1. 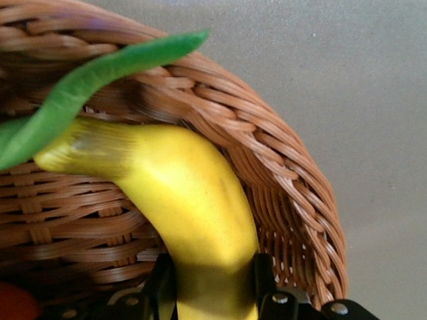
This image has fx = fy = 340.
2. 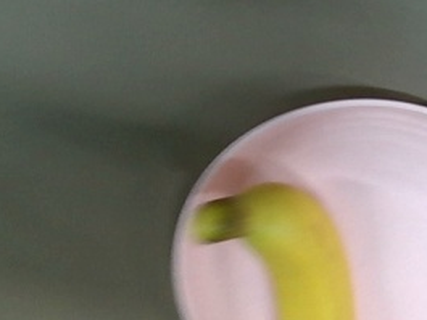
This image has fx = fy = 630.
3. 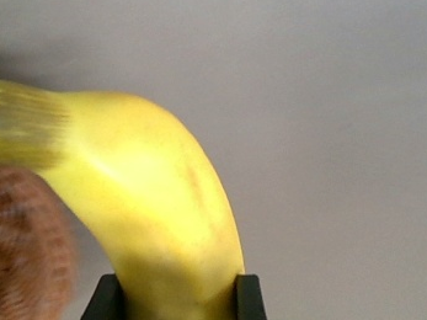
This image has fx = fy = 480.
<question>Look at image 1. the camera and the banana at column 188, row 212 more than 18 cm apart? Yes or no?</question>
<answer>no</answer>
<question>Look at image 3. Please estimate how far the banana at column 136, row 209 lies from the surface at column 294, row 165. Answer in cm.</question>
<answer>30 cm</answer>
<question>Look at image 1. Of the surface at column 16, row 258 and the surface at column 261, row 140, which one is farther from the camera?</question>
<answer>the surface at column 16, row 258</answer>
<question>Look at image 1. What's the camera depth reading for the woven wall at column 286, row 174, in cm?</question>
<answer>12 cm</answer>
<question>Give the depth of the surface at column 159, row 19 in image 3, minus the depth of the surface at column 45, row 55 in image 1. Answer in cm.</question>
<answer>23 cm</answer>
